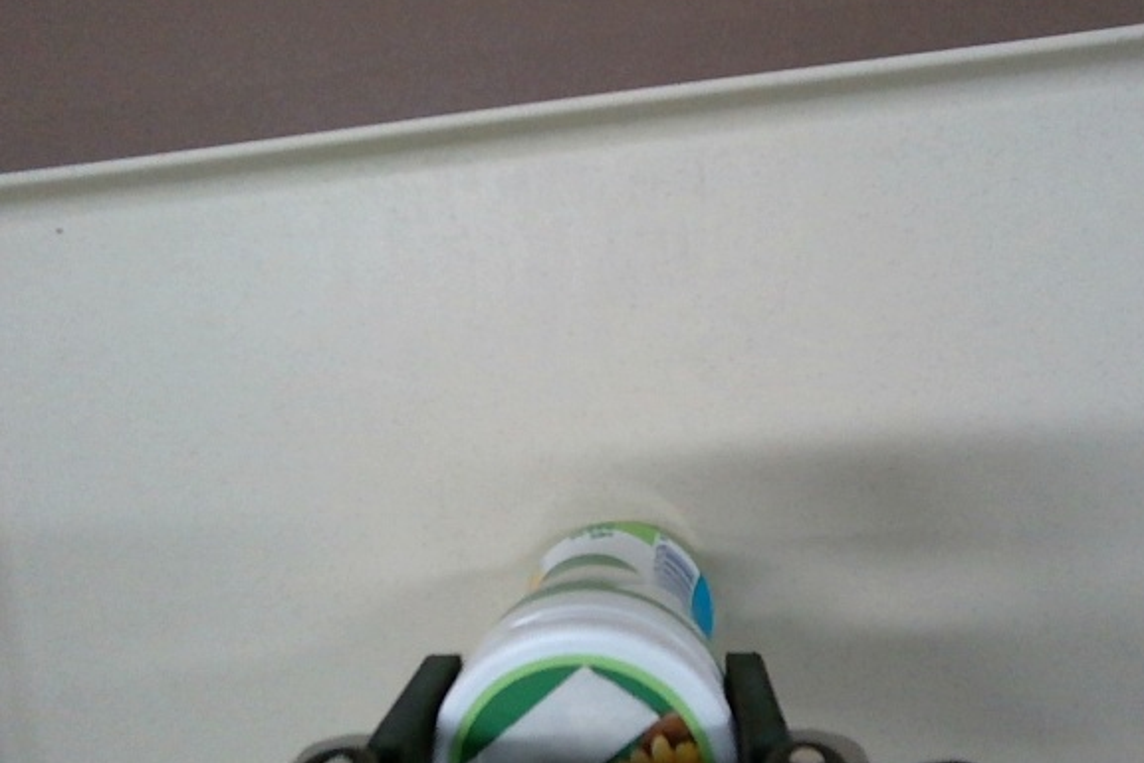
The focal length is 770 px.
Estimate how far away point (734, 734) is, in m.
0.128
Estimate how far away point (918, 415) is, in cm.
20.5
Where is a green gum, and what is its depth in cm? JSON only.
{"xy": [589, 738], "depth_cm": 12.8}
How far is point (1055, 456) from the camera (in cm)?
20.4
